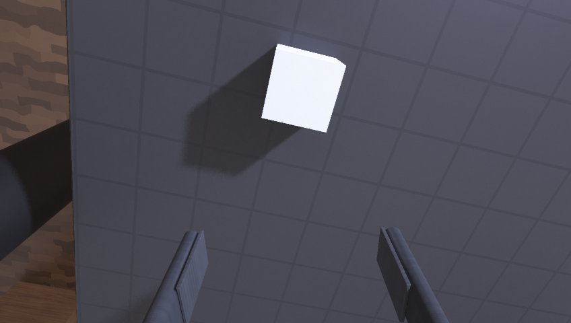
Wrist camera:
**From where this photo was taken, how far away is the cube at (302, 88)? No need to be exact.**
The depth is 0.18 m.

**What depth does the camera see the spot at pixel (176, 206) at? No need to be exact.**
It's about 0.25 m away.

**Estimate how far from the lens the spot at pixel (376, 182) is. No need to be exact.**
Close to 0.24 m.

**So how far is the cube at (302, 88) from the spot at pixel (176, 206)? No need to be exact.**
That's roughly 0.14 m.

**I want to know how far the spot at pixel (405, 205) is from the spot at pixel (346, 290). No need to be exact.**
Roughly 0.10 m in a straight line.

